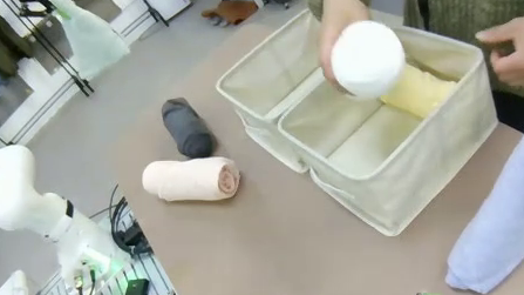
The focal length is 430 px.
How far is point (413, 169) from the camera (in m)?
0.56
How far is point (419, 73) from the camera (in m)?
0.68
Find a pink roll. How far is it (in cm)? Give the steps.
Pixel: (199, 179)
Endpoints: (191, 160), (191, 200)
Size in the image = 200 - 160 = 40 px
Physical size ≈ 7.7 cm
Distance = focal length · physical size / size in the image = 430 · 7.7 / 40 = 82.8 cm
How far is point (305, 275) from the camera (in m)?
0.65
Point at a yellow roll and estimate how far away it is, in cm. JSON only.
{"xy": [419, 92], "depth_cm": 66.4}
